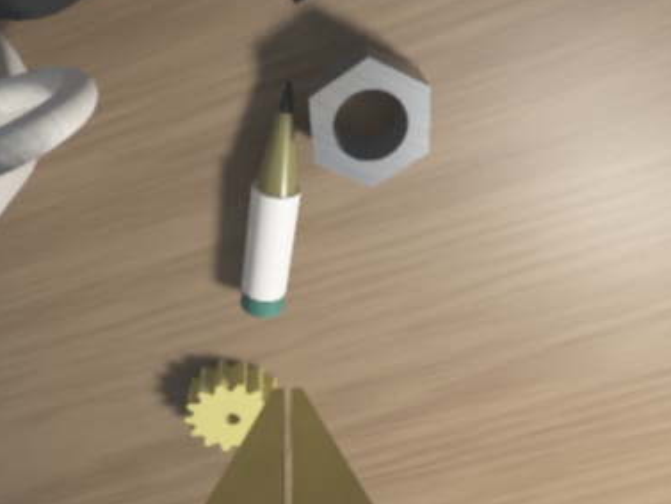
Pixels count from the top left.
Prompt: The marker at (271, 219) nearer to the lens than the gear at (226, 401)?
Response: Yes.

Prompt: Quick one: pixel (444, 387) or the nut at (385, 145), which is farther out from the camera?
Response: In terms of distance to the camera, between the nut at (385, 145) and pixel (444, 387) the larger belongs to pixel (444, 387).

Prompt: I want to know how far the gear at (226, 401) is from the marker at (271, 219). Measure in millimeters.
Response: The direct distance between the gear at (226, 401) and the marker at (271, 219) works out to 95 millimeters.

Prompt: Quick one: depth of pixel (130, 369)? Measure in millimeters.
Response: The depth of pixel (130, 369) is 282 millimeters.

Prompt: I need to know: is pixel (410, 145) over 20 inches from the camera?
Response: No.

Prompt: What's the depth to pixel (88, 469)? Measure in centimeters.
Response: Pixel (88, 469) appears at a camera distance of 31.6 centimeters.

